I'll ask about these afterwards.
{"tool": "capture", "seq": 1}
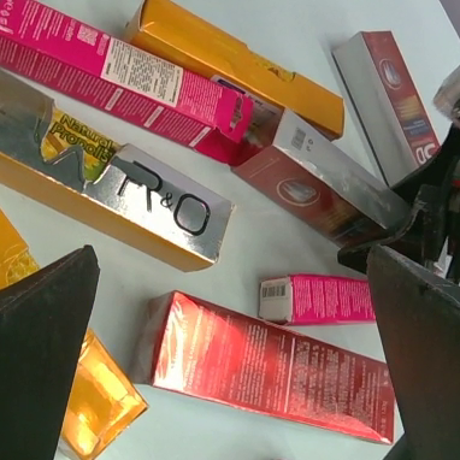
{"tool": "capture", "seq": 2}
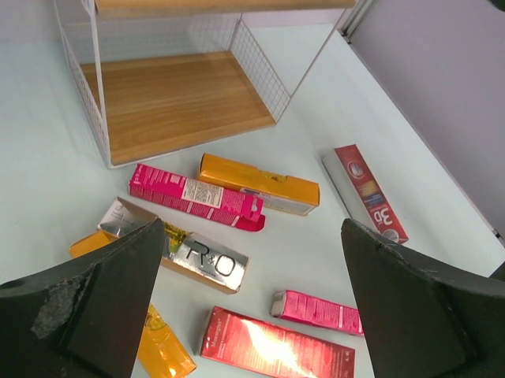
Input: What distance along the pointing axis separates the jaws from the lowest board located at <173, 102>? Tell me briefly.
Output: About 0.360 m.
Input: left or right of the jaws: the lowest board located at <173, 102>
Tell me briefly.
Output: Left, that's it.
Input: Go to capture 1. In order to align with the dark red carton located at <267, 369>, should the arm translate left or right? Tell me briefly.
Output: Right, I think.
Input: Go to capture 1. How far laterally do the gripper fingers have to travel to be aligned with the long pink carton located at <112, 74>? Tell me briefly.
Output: Estimate: 0.079 m to the left.
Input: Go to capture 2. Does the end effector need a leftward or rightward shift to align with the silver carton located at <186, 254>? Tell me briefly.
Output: Confirmed: left.
